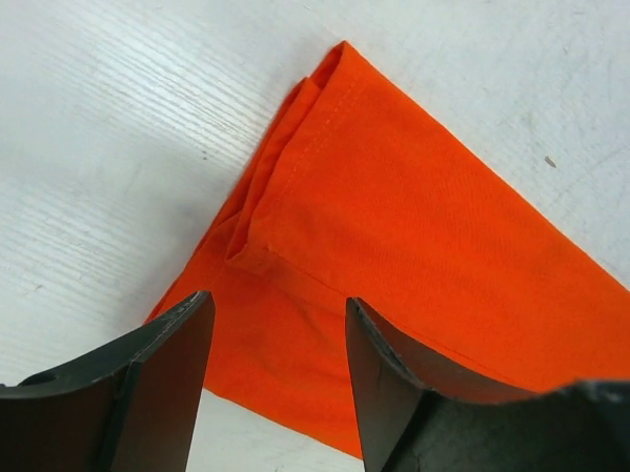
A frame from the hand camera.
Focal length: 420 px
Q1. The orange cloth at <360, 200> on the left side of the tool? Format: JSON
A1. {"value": false}

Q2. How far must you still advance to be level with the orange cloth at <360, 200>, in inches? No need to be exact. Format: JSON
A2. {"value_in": 4}

